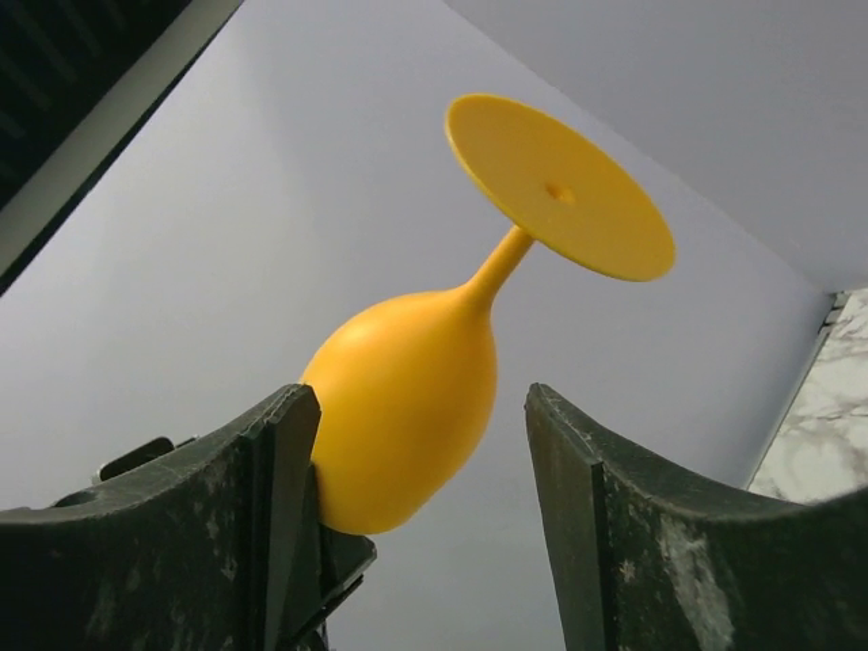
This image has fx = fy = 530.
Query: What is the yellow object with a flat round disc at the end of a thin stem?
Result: It looks like a goblet or wine-glass-shaped cup.
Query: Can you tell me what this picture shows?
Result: A yellow goblet-shaped cup is seen close up by a dark two-fingered gripper, tilted against plain pale grey surfaces, with a bit of white marble-patterned surface at the right.
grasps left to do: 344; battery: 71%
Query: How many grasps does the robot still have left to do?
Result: There are 344 grasps left to do.
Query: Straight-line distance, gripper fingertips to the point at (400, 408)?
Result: 4.1 centimeters
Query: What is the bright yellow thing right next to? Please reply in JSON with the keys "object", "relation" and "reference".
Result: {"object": "bright yellow thing", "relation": "next to", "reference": "dark gripper finger on the left"}
